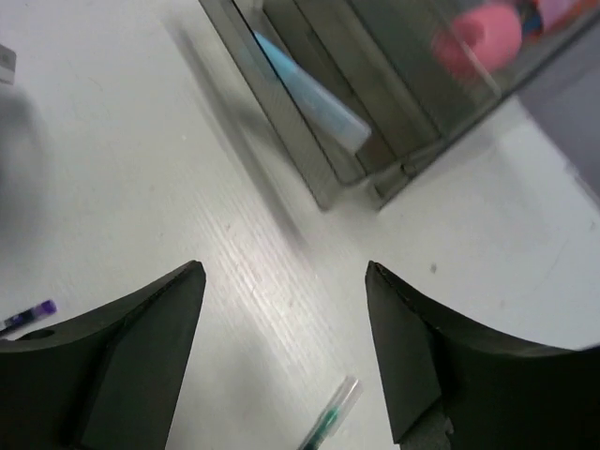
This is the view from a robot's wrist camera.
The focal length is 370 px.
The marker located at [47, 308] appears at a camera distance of 25.4 centimetres.
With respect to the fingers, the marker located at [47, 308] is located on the left.
